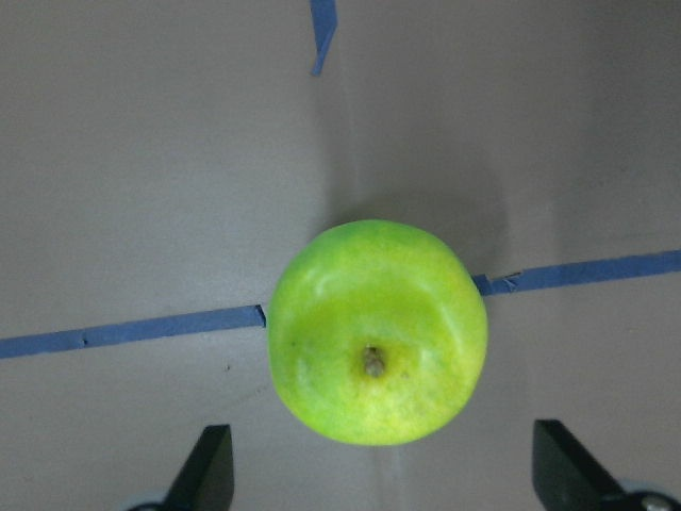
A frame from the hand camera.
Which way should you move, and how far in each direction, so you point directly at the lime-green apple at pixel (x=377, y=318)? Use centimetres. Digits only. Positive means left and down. 0.1, -3.7
